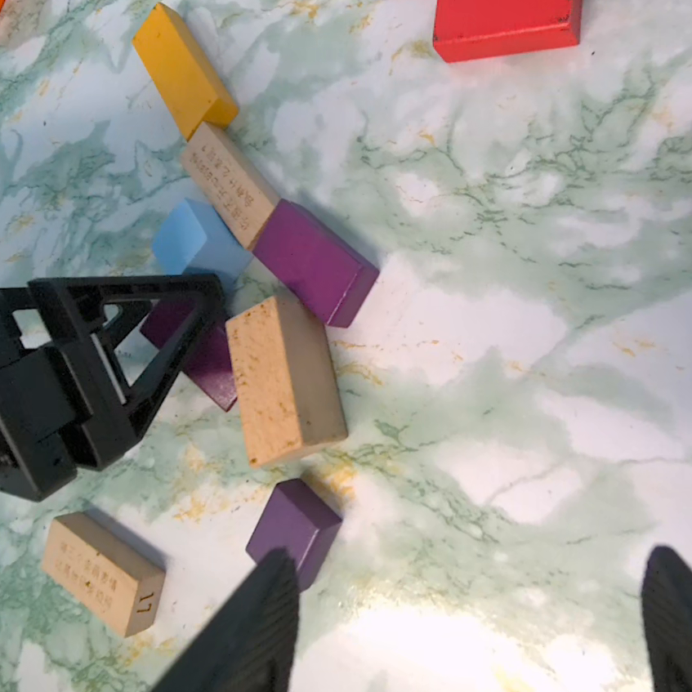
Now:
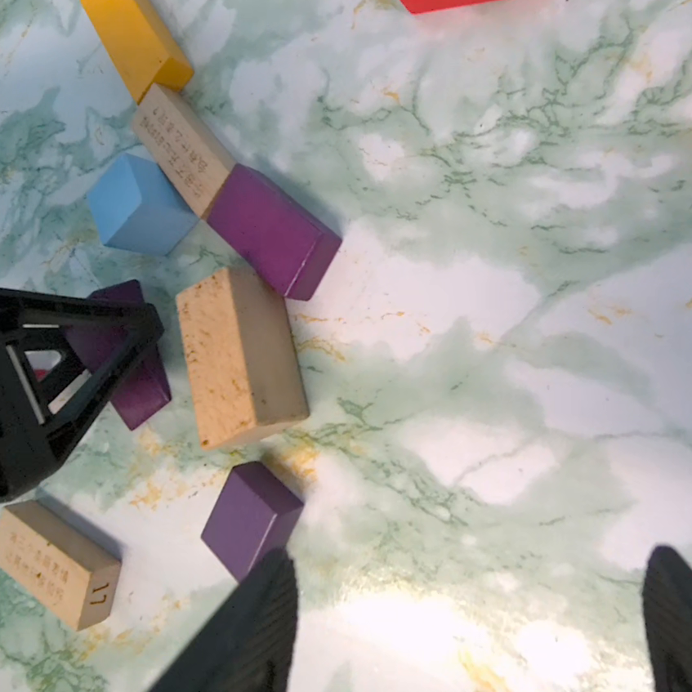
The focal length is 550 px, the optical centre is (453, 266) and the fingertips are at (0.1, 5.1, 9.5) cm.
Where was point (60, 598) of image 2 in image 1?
[108, 606]
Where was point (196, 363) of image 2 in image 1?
[245, 386]
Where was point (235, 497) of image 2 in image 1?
[278, 512]
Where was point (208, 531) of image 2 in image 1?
[252, 544]
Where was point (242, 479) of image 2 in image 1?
[285, 496]
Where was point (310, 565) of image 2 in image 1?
[348, 578]
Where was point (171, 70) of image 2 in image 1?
[219, 109]
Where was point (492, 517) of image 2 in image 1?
[522, 535]
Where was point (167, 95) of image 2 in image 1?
[215, 132]
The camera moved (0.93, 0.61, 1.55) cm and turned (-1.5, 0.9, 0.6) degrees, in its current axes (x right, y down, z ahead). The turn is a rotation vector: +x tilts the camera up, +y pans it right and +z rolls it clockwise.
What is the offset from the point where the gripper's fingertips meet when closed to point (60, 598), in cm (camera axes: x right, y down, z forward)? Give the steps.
Same point in image 1: (108, 606)
Lens distortion: small
Corrected for the turn = (108, 606) rotated by (1.5, -0.9, -0.6) degrees = (105, 593)
Parallax in x = 105 - 60 = 45 px
Pixels from centre = 105 - 453 = -348 px
Depth = (focal length * move right - pixels from centre * move ahead) / parallax = (550 * 0.93 - (-348) * 1.55) / 45 = (511.5 - (-539.4)) / 45 = 1050.9 / 45 = 23.4 cm
Right of the camera ~ -17.0 cm
Down from the camera ~ 13.3 cm
Offset = (right, down, depth) - fingertips = (-17.0, 13.3, 23.4) - (0.1, 5.1, 9.5) = (-17.1, 8.2, 13.9) cm
Between the fingers? no
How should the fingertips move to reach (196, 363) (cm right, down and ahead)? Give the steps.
Same point in image 1: (245, 386)
Lens distortion: small
Corrected for the turn = (245, 386) rotated by (1.5, -0.9, -0.6) degrees = (237, 374)
Parallax in x = 237 - 196 = 41 px
Pixels from centre = 237 - 453 = -216 px
Depth = (focal length * move right - pixels from centre * move ahead) / parallax = (550 * 0.93 - (-216) * 1.55) / 41 = (511.5 - (-334.8)) / 41 = 846.3 / 41 = 20.6 cm
Right of the camera ~ -9.8 cm
Down from the camera ~ 3.4 cm
Offset = (right, down, depth) - fingertips = (-9.8, 3.4, 20.6) - (0.1, 5.1, 9.5) = (-9.9, -1.7, 11.1) cm
Between the fingers? no
